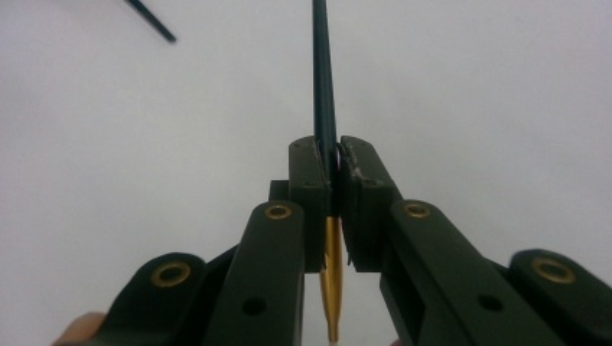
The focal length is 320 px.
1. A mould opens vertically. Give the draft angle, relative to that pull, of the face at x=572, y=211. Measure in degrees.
90
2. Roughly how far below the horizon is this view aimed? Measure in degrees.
69
